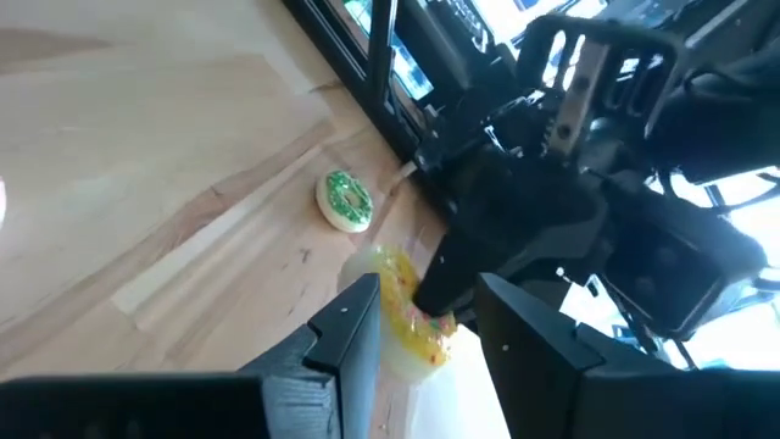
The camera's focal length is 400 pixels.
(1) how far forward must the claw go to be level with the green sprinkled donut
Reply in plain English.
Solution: 17.6 centimetres along the approach axis.
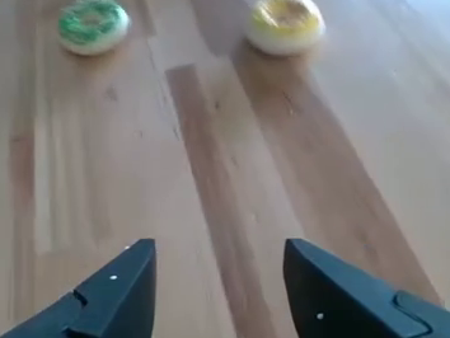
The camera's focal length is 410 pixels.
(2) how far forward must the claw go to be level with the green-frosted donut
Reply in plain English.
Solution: 21.5 centimetres along the approach axis.
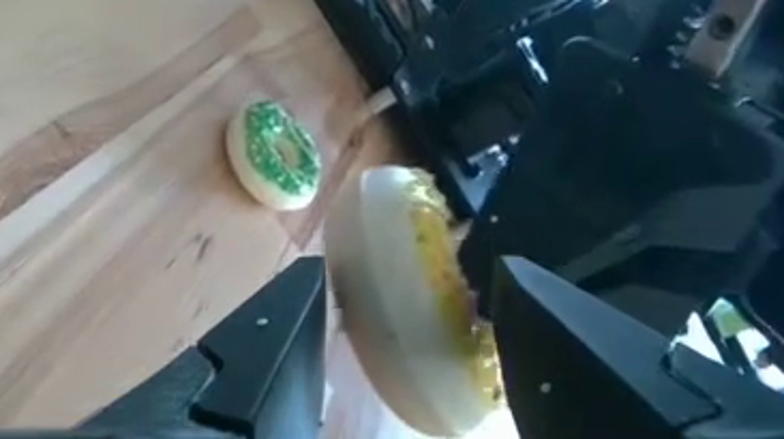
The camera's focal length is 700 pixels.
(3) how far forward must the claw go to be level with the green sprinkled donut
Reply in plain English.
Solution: 18.0 centimetres along the approach axis.
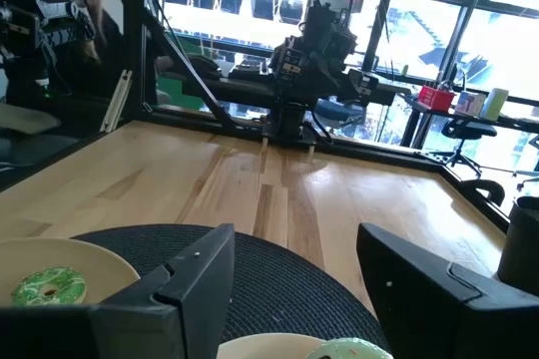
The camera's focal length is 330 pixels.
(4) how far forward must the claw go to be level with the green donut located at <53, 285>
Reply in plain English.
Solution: 11.0 centimetres along the approach axis.
